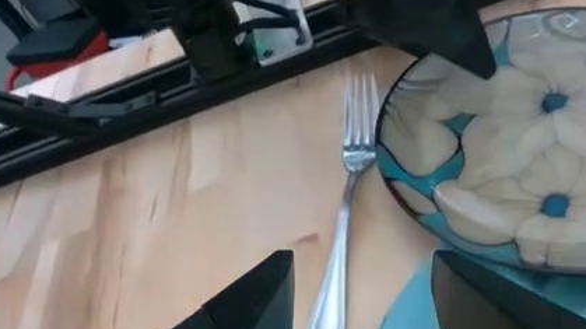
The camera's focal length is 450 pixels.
Along the tool's pointing axis, how far past the tip is the fork seen at column 340, row 245? Use a full sentence.

The forward offset of the fork seen at column 340, row 245 from the gripper's fingertips along the gripper's pointing direction is 15.1 centimetres.

